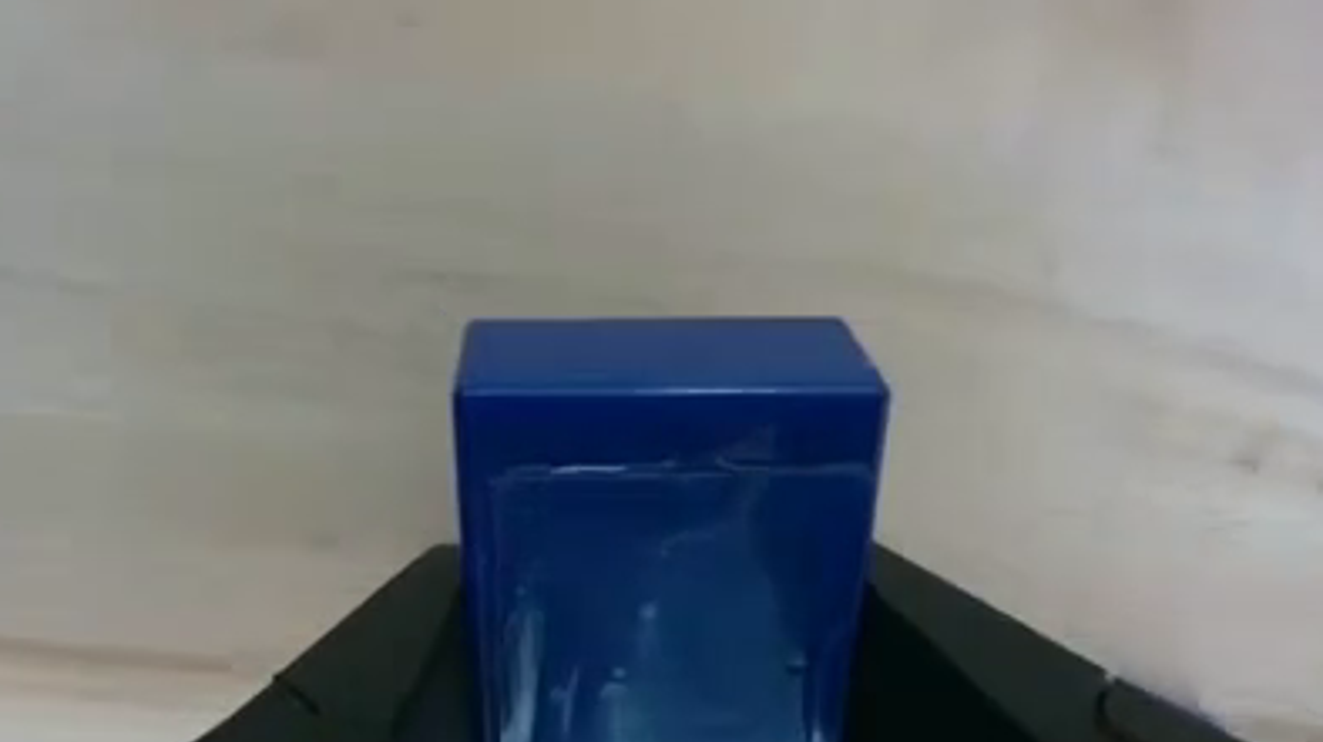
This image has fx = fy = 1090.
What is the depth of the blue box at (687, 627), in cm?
8.5
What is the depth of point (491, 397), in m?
0.079
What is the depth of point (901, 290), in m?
0.123
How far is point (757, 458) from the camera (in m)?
0.081
